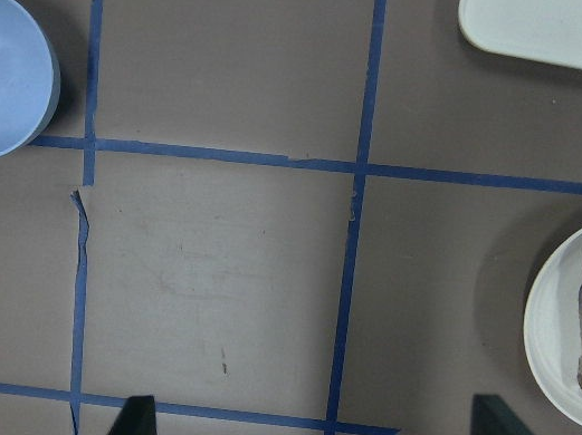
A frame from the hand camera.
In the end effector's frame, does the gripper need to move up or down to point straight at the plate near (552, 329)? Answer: down
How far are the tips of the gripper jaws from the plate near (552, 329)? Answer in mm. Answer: 377 millimetres
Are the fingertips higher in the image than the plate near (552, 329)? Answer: no
